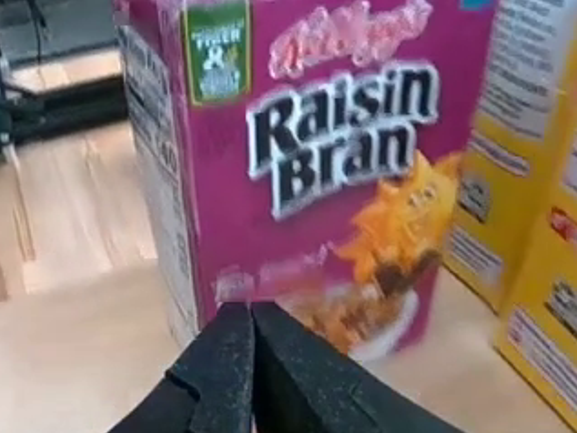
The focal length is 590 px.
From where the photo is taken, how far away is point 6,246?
0.439m

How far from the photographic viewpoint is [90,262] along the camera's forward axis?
16.82 inches

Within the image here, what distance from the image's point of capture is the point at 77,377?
0.595 feet

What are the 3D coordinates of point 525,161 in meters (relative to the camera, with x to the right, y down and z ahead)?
(0.062, -0.015, 0.170)

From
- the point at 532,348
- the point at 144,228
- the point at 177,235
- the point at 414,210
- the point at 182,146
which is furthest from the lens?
the point at 144,228

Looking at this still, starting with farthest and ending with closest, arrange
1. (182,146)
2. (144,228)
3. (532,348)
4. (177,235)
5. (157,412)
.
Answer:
1. (144,228)
2. (532,348)
3. (177,235)
4. (182,146)
5. (157,412)

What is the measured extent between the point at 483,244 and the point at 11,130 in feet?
1.570

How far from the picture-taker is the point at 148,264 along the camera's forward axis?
0.221 metres

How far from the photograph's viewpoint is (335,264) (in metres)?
0.154

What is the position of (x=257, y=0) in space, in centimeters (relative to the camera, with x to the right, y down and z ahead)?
(-0.6, -3.8, 10.5)

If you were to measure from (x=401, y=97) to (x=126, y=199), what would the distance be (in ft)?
1.275

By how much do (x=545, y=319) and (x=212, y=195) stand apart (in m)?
0.102

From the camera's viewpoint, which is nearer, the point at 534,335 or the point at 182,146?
the point at 182,146

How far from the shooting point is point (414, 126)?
0.462 ft

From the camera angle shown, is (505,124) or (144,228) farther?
(144,228)

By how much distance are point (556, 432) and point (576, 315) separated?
3.7cm

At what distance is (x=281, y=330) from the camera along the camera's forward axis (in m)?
0.091

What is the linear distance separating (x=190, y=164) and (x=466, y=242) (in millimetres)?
118

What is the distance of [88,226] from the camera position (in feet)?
1.507

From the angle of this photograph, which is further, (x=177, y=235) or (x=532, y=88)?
(x=532, y=88)

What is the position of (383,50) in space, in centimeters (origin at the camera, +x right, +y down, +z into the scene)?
(1.9, -3.4, 12.5)

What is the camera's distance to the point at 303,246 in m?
0.144

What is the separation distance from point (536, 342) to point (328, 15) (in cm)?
11.4
